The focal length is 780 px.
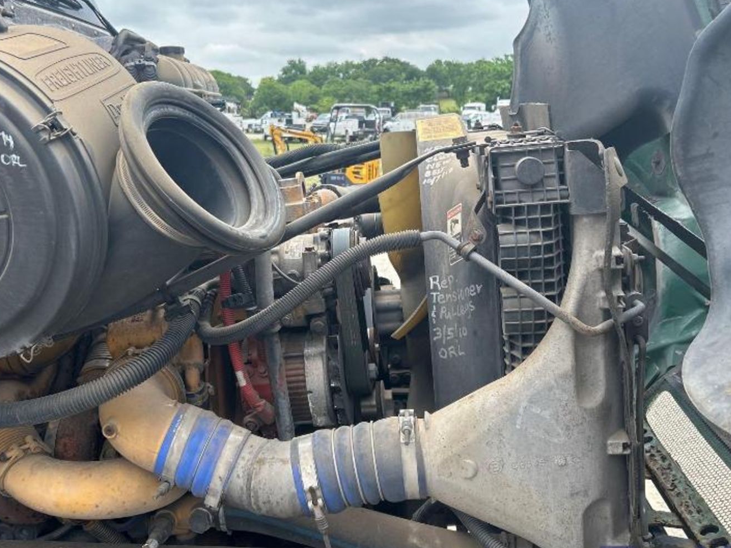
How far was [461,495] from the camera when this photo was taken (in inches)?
73.6

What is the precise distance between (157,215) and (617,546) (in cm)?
128

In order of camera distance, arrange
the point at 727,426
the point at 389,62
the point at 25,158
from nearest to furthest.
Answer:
1. the point at 727,426
2. the point at 25,158
3. the point at 389,62

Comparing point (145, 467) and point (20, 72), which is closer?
point (20, 72)

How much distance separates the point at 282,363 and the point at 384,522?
0.49 metres

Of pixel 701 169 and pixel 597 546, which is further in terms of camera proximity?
pixel 597 546

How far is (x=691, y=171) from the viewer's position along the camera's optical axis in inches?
53.0

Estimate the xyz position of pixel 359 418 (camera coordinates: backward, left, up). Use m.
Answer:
(-2.54, 0.02, -0.46)

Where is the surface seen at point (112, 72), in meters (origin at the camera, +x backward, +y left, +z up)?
(-1.77, 0.59, 0.47)

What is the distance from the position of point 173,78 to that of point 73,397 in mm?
1213

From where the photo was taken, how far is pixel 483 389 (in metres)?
1.89

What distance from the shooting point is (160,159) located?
1.78m

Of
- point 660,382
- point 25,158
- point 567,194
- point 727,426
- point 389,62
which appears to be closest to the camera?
point 727,426

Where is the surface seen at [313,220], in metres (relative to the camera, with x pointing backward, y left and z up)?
(-2.10, 0.14, 0.15)

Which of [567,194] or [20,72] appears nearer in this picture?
[20,72]

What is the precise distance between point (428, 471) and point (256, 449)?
1.36 feet

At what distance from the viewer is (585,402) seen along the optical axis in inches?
71.2

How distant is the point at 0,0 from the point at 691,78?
150 cm

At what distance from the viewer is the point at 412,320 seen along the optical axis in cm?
236

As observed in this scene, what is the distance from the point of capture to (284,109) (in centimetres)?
6913

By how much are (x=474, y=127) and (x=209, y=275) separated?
6.65ft

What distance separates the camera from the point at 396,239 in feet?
6.68

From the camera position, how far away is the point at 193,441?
187cm
